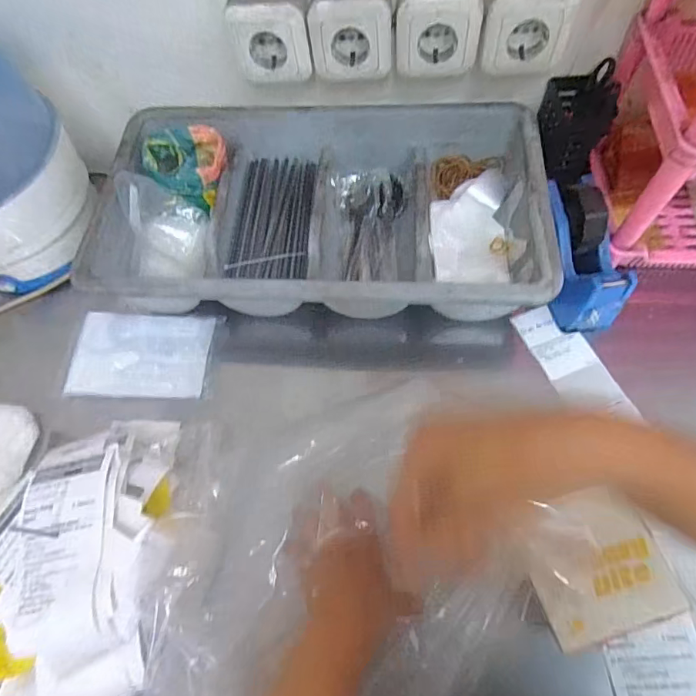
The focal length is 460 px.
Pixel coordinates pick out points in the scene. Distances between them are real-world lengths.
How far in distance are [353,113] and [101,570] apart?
1.852 ft

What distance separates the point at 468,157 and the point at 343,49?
22.2 cm

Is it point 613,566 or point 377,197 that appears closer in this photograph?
point 613,566

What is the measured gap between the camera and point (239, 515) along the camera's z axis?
44.6 cm

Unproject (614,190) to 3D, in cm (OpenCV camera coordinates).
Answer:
(34.9, -20.6, 60.1)

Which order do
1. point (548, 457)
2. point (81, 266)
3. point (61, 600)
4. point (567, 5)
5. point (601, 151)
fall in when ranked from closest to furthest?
1. point (548, 457)
2. point (61, 600)
3. point (567, 5)
4. point (81, 266)
5. point (601, 151)

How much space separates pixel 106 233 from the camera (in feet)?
1.683

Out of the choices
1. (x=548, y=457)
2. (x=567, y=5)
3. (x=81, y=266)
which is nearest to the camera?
(x=548, y=457)

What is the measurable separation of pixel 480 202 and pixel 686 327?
0.310 metres

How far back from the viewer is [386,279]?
0.550 m

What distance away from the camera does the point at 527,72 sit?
0.483 m

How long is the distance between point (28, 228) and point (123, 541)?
1.281 ft

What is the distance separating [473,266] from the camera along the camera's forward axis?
1.750 feet

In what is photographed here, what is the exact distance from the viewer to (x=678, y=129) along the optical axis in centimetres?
39.1

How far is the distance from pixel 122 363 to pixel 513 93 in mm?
566

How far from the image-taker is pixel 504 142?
59.1 centimetres

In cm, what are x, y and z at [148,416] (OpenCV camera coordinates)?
(-22.4, 7.8, 51.7)

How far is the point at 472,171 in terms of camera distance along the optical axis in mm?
604

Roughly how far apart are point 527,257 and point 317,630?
40.0 centimetres

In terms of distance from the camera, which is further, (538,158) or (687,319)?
(687,319)

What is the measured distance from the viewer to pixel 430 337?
1.918ft

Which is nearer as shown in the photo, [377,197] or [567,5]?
[567,5]

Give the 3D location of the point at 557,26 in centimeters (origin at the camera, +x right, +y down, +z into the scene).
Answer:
(19.9, -30.5, 43.5)
